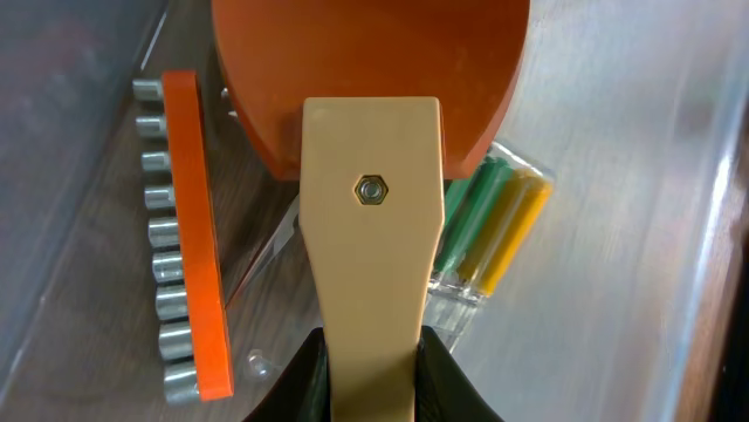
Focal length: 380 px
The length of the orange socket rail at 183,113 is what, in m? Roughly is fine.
About 0.12 meters.
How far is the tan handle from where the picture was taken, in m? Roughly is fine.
About 0.08 meters.
